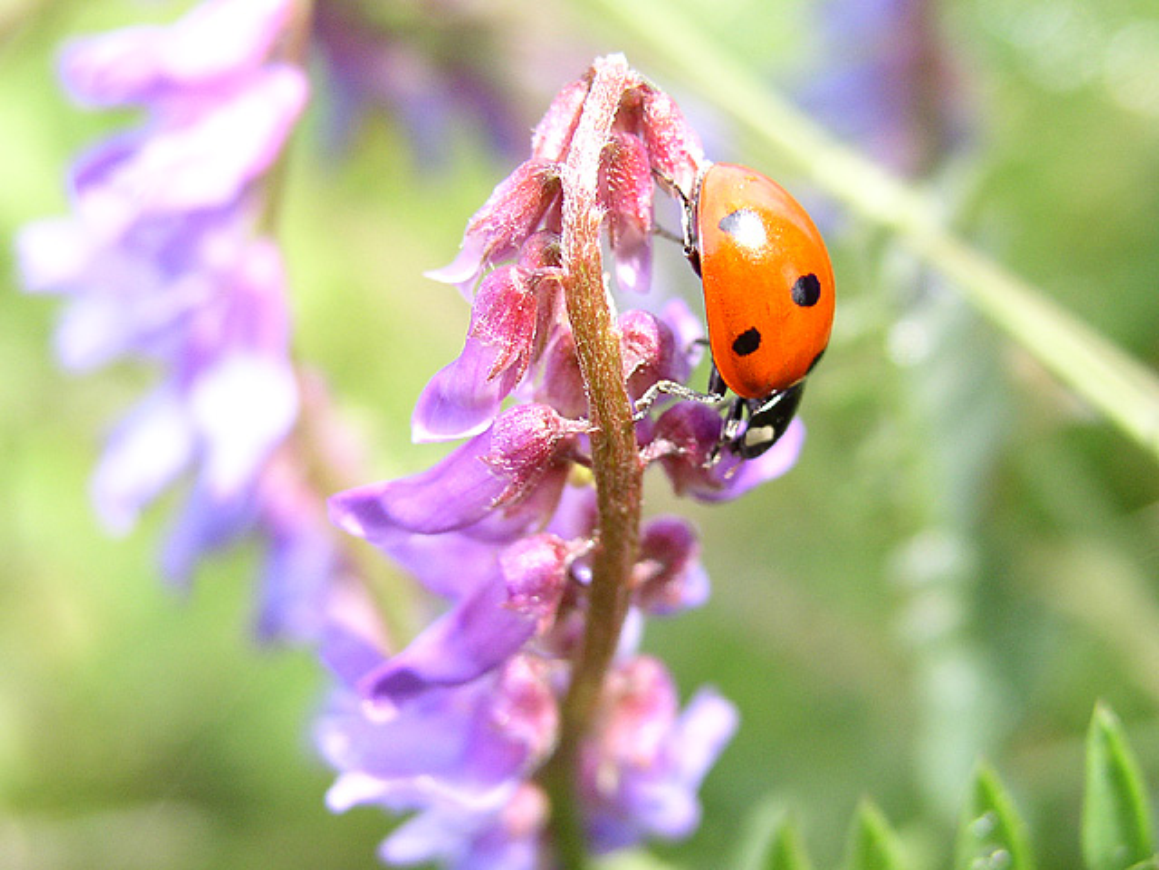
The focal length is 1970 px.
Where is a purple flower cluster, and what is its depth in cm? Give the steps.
Pixel: (536, 537)
Edge pixels: (488, 863), (613, 58)
Apparent size = √((613 − 488)² + (863 − 58)²) = 815 px
Physical size ≈ 2.0 cm
Depth = focal length × physical size / apparent size = 1970 × 2.0 / 815 = 4.8 cm
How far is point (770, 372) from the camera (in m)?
0.053
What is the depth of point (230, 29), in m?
0.067
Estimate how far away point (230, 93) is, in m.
0.068
